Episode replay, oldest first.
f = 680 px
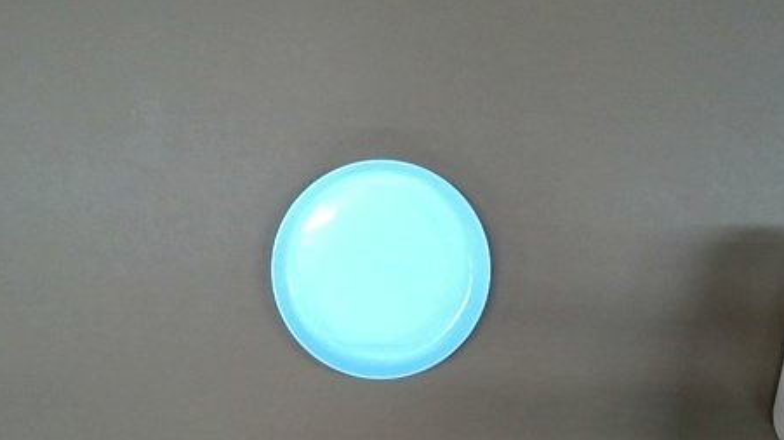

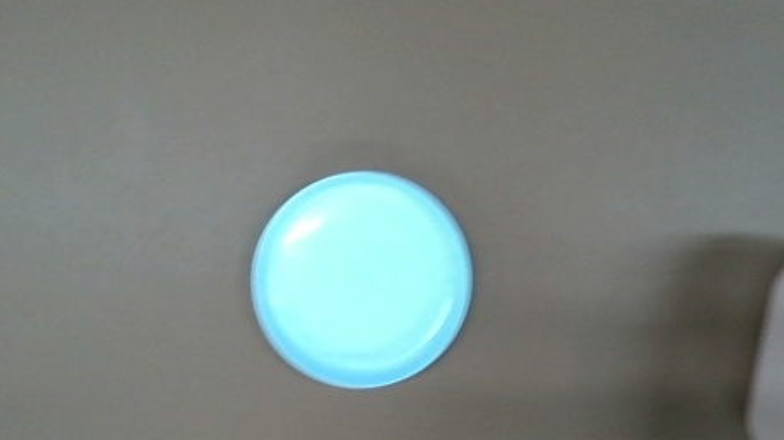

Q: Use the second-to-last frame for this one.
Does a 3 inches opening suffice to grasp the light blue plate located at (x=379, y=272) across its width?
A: No.
